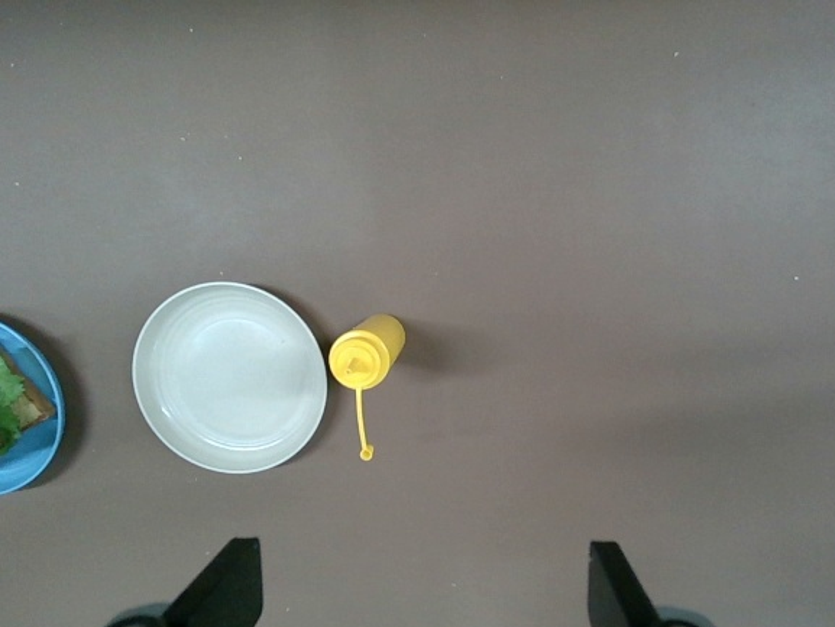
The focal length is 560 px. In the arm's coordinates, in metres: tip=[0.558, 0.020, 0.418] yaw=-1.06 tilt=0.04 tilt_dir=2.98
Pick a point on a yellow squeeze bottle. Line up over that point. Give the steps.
Yellow squeeze bottle: pixel (362, 355)
Where the gripper would land: (461, 349)
Gap right in the picture ≈ -0.070 m
Gap up in the picture ≈ 0.019 m
Picture right, in the arm's axes = (cos(yaw), sin(yaw)) = (cos(-1.06), sin(-1.06)) = (0.489, -0.872)
Picture up, in the arm's axes = (-sin(yaw), cos(yaw)) = (0.872, 0.489)
Move = gap right × picture right + gap up × picture up = -0.070 × (0.489, -0.872) + 0.019 × (0.872, 0.489) = (-0.018, 0.070) m
Target = tip + move = (0.558, 0.020) + (-0.018, 0.070) = (0.540, 0.090) m
Length of the move = √((-0.018)² + 0.070²) = 0.072 m
Already lined up (within 0.02 m)? 0.072 ≥ 0.02, so no
